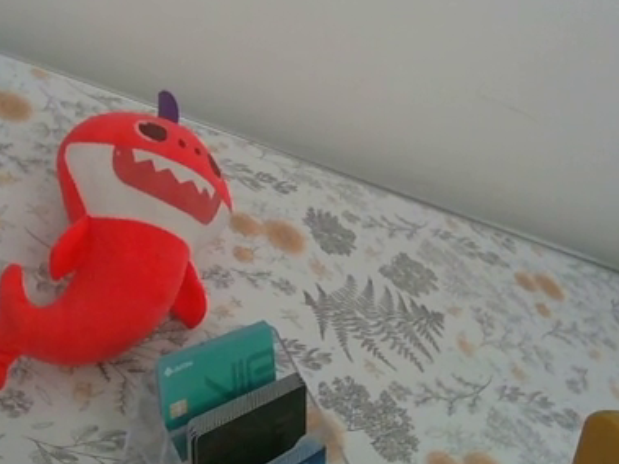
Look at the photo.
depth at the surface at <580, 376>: 67 cm.
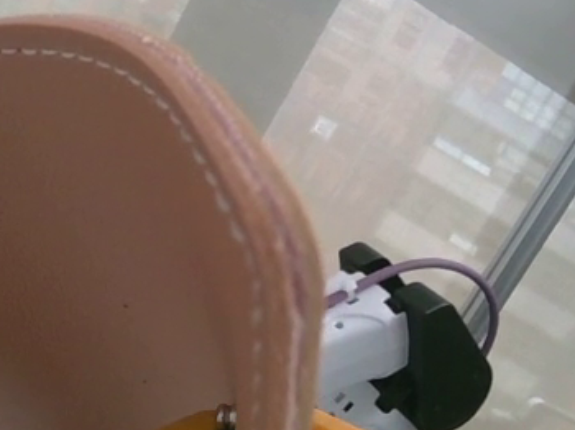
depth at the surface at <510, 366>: 92 cm.
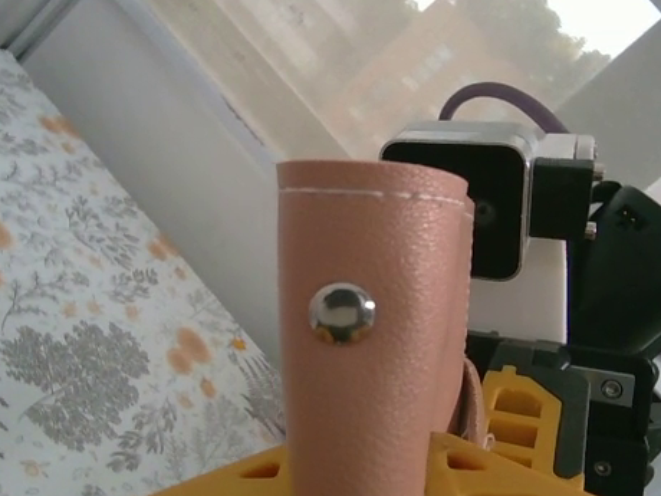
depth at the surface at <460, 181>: 6 cm.
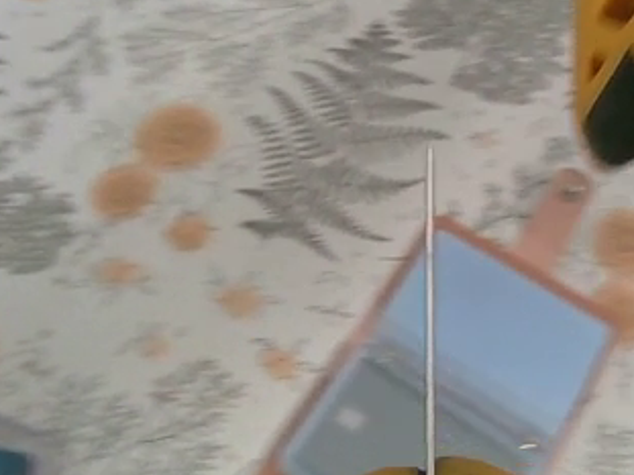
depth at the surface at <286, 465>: 34 cm.
